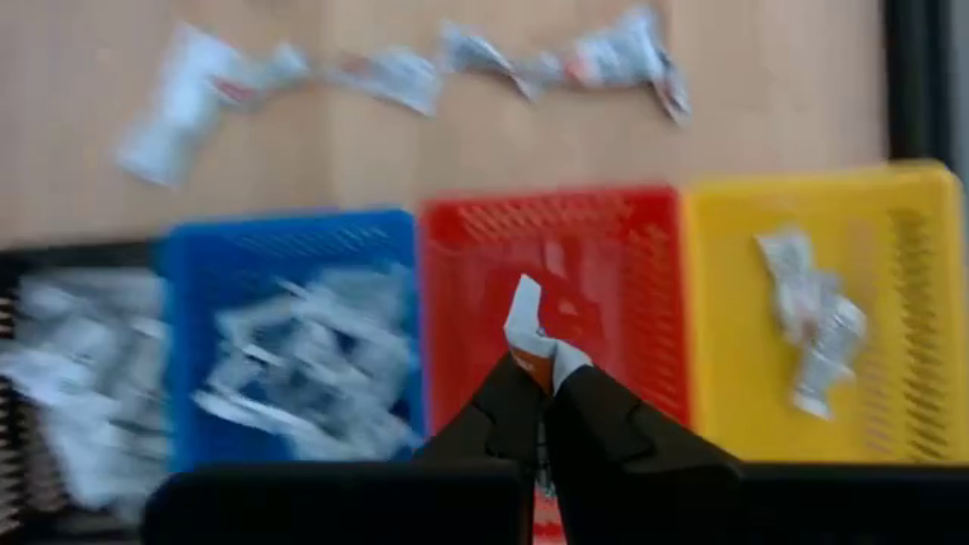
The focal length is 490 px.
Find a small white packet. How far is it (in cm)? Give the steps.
Location: (395, 74)
Edge pixels: (350, 59), (439, 90)
Apparent size = sqrt((439 - 350)**2 + (90 - 59)**2) = 94 px
Physical size ~ 5.3 cm
Depth = focal length * physical size / apparent size = 490 * 5.3 / 94 = 27.6 cm
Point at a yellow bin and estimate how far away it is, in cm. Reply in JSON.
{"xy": [880, 214], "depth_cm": 23.9}
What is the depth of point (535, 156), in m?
0.267
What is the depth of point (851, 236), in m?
0.251
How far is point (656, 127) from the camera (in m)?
0.265
